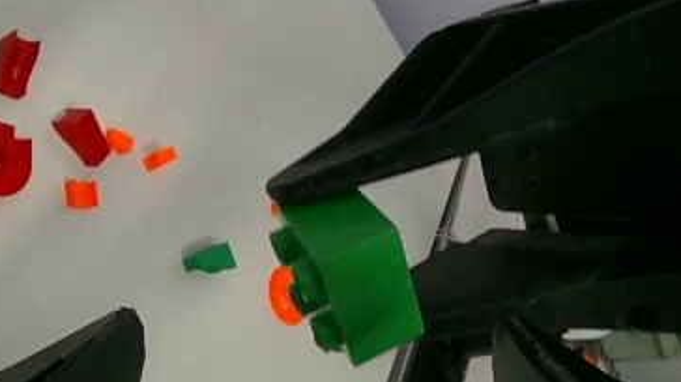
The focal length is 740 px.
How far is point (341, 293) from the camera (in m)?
0.164
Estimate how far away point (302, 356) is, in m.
0.571
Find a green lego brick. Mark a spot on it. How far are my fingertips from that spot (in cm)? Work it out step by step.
Where the fingertips would meet: pixel (314, 327), depth ≈ 14.9 cm
Green lego brick: pixel (339, 246), depth ≈ 15.9 cm
Forward = object depth - fingertip depth = 15.9 - 14.9 = 1.0 cm
Right of the fingertips ≈ 0.5 cm
Down from the fingertips ≈ -1.6 cm
Straight-line distance = √(forward² + right² + down²) = √(1.0² + 0.5² + (-1.6)²) = 2.0 cm
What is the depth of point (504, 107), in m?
0.163
